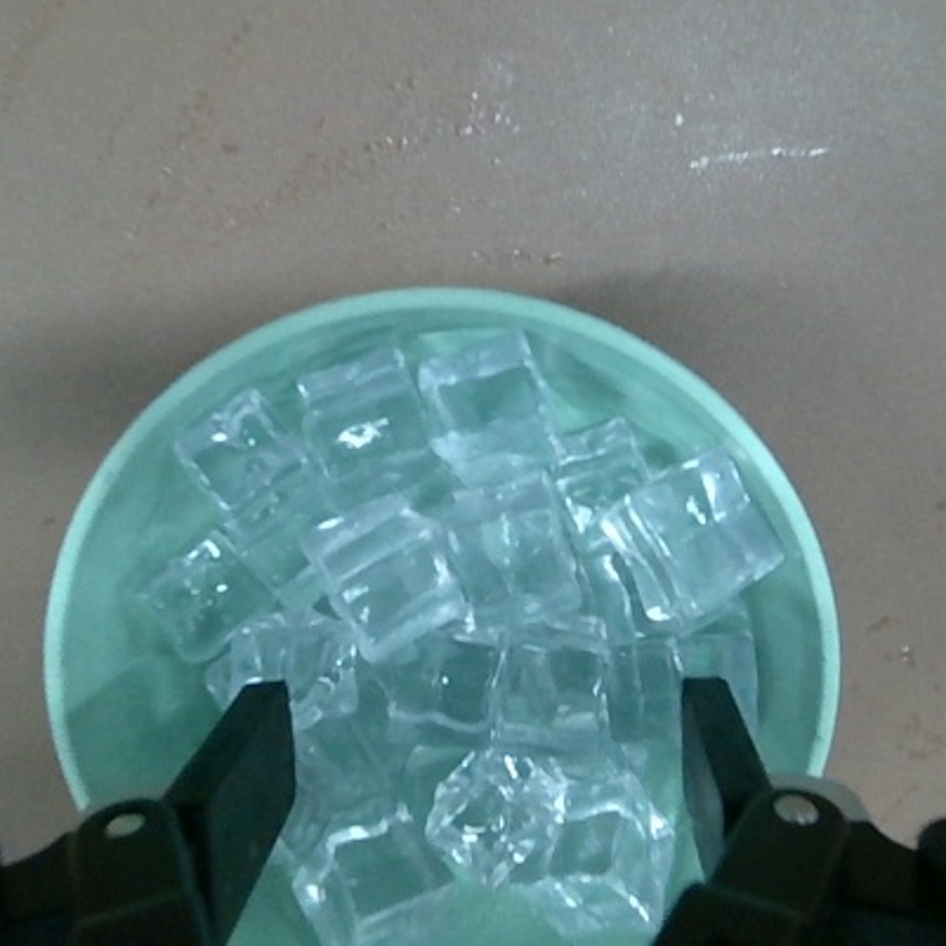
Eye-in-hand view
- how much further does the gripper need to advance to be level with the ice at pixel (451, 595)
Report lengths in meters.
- Approx. 0.007 m
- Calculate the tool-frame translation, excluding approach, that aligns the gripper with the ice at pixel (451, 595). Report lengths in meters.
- 0.006 m to the left, 0.020 m up
